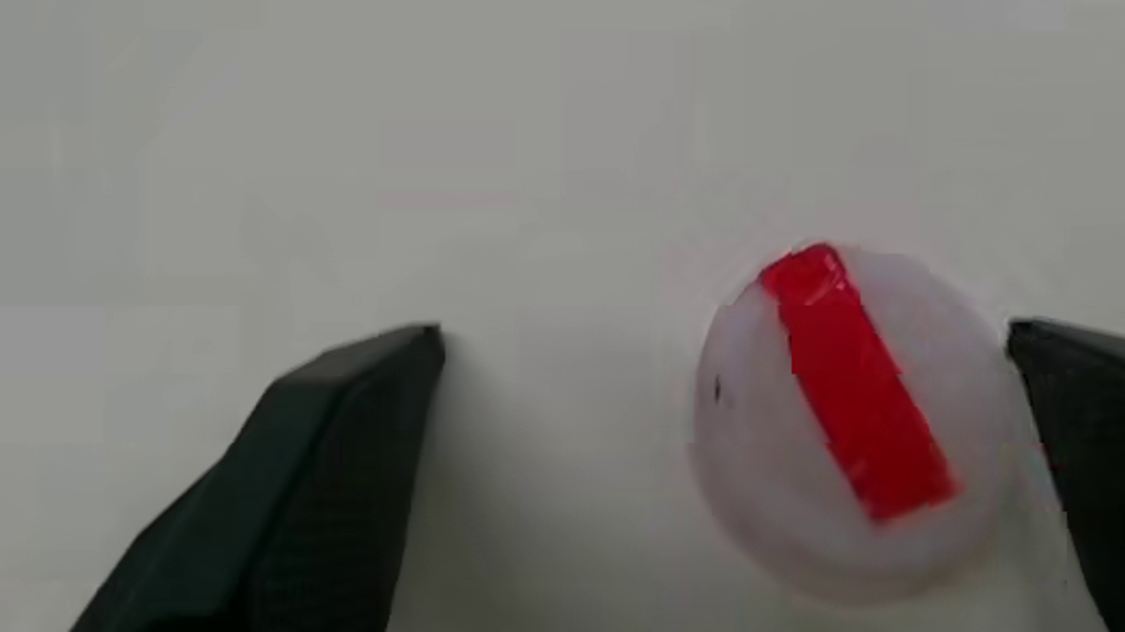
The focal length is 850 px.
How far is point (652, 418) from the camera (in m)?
0.099
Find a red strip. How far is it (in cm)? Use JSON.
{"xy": [880, 441], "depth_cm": 8.5}
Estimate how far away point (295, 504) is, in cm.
6.3
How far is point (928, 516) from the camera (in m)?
0.088
